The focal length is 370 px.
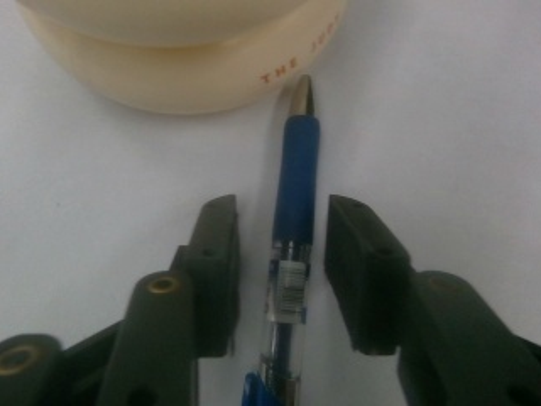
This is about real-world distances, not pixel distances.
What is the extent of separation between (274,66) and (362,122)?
0.132 feet

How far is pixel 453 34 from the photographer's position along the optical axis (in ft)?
0.446

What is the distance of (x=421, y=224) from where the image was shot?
0.388 ft

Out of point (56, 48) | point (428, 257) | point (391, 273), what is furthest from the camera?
point (428, 257)

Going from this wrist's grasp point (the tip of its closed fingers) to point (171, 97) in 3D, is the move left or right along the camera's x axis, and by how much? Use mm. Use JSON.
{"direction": "left", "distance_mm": 30}

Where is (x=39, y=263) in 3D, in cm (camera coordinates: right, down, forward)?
(-6.9, 1.8, 10.5)

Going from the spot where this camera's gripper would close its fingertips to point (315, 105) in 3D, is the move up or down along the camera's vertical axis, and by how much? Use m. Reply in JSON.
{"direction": "up", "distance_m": 0.040}

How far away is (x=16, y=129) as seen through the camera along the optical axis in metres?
0.113

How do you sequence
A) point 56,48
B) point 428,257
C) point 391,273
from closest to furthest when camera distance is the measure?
point 391,273 → point 56,48 → point 428,257

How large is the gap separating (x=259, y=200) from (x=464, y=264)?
66 mm

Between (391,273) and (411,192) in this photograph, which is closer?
(391,273)

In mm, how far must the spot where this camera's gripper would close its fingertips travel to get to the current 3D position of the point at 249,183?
17

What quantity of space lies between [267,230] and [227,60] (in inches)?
1.99

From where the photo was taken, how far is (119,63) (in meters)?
0.091

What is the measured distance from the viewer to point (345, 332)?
0.109 m

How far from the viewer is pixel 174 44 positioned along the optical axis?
8.1cm

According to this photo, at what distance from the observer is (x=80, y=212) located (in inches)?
4.31

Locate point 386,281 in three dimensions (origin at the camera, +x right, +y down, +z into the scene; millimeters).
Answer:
(22, 15, 73)

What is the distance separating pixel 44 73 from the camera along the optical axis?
119mm

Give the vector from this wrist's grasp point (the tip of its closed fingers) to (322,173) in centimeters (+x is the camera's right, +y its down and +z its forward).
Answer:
(1.4, -1.7, 0.5)

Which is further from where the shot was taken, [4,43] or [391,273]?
[4,43]

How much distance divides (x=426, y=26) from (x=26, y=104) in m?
0.142

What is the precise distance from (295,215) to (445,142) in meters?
0.060

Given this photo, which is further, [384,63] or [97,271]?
[384,63]

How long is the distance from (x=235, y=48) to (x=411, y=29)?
7.8cm

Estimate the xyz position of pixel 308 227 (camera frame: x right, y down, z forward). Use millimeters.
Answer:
(11, 7, 105)

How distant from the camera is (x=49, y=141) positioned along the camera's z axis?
11.4cm
